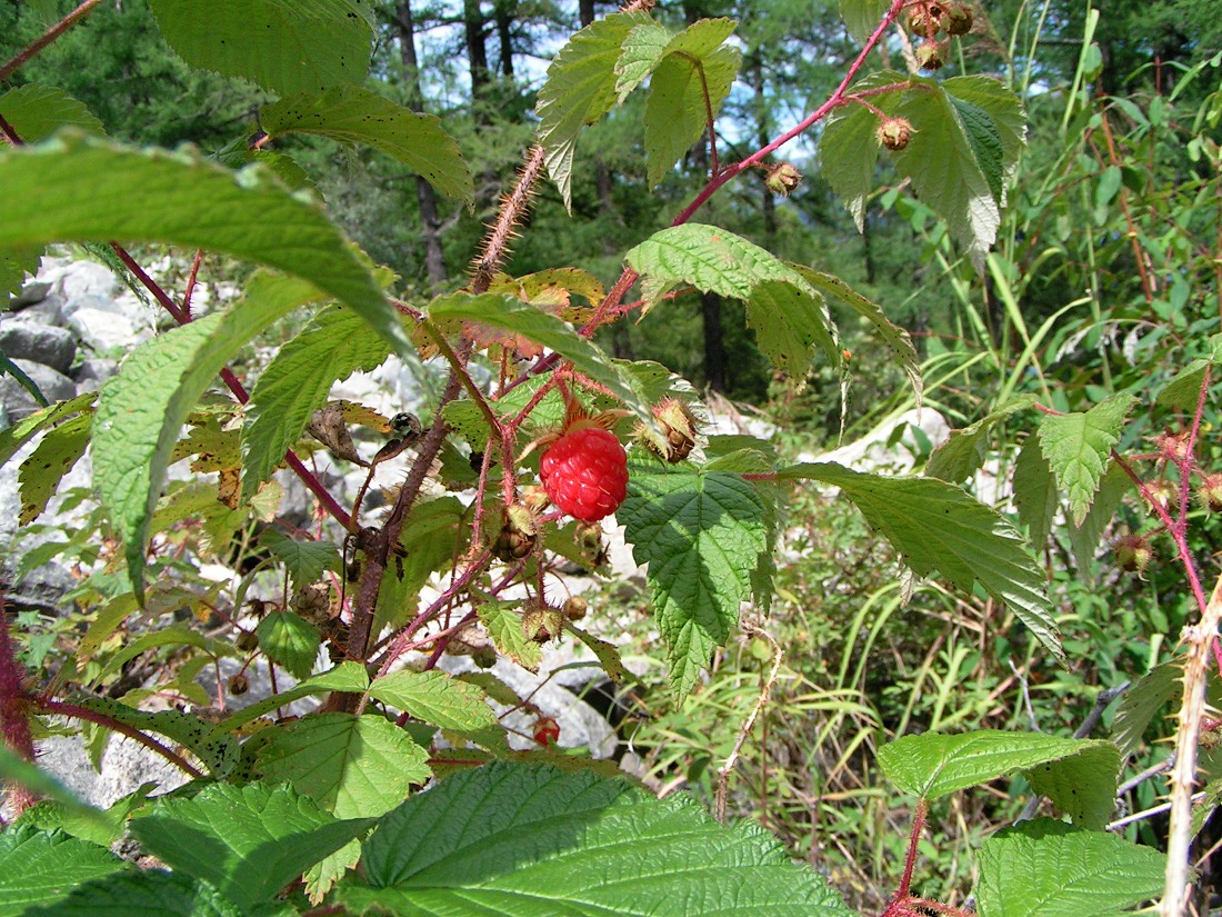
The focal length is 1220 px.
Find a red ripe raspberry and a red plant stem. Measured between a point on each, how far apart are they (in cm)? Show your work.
Red ripe raspberry: at (586, 474), depth ~ 19.9 cm
Red plant stem: at (394, 529), depth ~ 23.3 cm
Difference in the image plane ~ 3.9 cm
Depth difference = 23.3 - 19.9 = 3.4 cm
Distance = sqrt(difference in the image plane**2 + depth difference**2) = sqrt(3.9**2 + 3.4**2) = 5.2 cm
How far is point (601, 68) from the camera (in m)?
0.242
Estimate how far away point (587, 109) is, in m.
0.246
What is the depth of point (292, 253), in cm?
13.0
